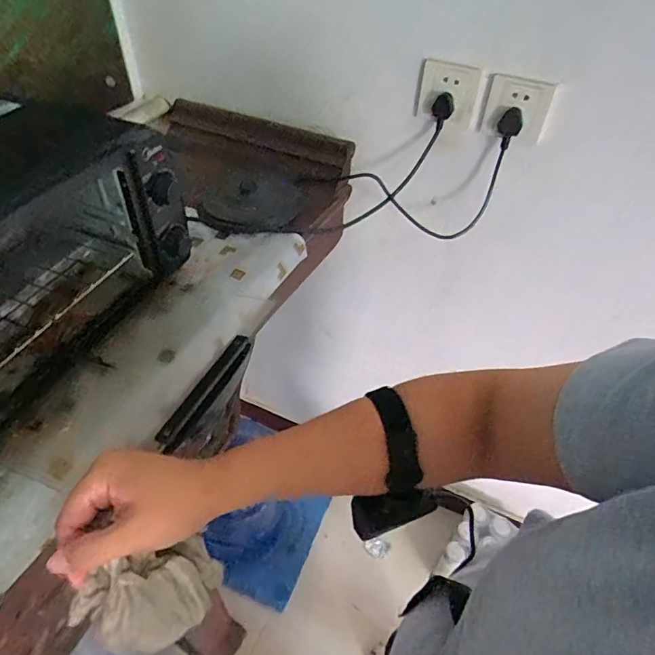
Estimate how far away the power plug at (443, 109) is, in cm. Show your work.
Edges: (447, 92), (436, 131)
Actual span ≈ 6.6 cm
Span in the image = √((447 - 436)² + (131 - 92)²) = 41 px
Focal length ≈ 490 px
Distance from the camera = focal length · actual span / span in the image = 490 · 6.6 / 41 = 78.9 cm
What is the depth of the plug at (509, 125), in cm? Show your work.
Edges: (521, 110), (500, 145)
Actual span ≈ 6.1 cm
Span in the image = √((521 - 500)² + (145 - 110)²) = 41 px
Distance from the camera = focal length · actual span / span in the image = 490 · 6.1 / 41 = 72.9 cm
